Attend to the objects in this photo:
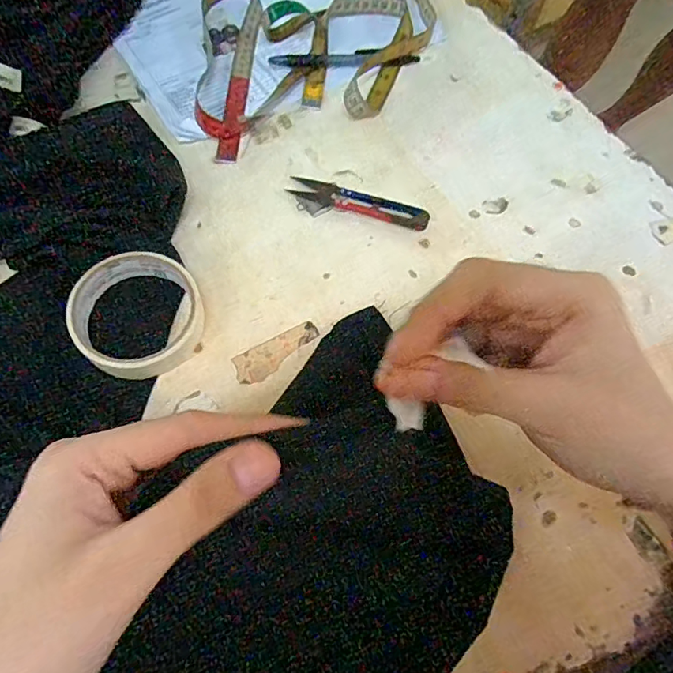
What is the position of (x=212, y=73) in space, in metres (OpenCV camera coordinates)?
(-0.116, -0.245, 0.457)

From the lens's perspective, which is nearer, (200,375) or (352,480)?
(352,480)

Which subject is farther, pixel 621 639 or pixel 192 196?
pixel 192 196

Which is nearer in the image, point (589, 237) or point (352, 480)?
point (352, 480)

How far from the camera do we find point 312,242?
394mm

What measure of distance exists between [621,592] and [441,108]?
15.93 inches

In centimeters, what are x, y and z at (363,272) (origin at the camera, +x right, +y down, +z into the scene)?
(2.1, -4.9, 38.5)

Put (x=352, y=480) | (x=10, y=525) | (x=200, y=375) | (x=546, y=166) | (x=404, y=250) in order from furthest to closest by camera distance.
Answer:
(x=546, y=166)
(x=404, y=250)
(x=200, y=375)
(x=352, y=480)
(x=10, y=525)

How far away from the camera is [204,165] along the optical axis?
41.7 centimetres

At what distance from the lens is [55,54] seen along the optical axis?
1.414 ft

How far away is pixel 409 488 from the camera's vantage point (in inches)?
11.60

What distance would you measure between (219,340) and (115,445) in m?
0.20

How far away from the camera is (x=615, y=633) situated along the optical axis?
0.30m

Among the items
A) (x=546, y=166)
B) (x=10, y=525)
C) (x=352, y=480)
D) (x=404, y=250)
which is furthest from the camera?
(x=546, y=166)

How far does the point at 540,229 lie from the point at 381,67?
220mm

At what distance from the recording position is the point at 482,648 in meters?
0.30

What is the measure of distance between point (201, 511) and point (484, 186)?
371 mm

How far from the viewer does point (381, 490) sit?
297 mm

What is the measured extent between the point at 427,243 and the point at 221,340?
0.18 meters

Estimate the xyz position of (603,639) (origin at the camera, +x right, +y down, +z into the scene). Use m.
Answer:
(0.157, 0.178, 0.300)

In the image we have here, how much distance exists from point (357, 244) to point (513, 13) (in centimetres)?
138.5

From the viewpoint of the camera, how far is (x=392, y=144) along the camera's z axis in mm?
440

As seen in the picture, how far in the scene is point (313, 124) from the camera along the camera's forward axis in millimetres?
446
